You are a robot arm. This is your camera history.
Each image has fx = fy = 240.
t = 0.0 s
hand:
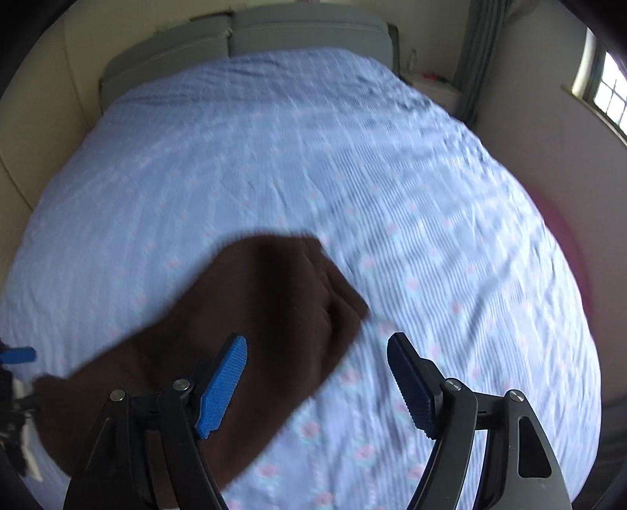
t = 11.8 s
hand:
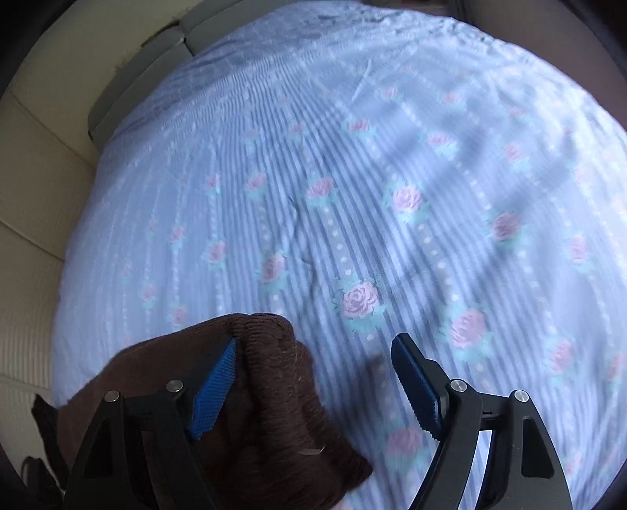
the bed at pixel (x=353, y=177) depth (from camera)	19 centimetres
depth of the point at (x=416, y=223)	16 centimetres
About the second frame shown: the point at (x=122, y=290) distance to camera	27 centimetres
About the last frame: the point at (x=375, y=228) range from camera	17 centimetres
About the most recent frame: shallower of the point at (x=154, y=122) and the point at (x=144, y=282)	the point at (x=144, y=282)
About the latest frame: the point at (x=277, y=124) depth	26 centimetres
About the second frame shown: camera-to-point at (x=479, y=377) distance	11 centimetres
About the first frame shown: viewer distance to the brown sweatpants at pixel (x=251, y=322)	25 centimetres
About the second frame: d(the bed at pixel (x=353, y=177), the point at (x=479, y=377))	17 centimetres
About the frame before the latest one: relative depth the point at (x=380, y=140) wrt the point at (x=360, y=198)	11 centimetres
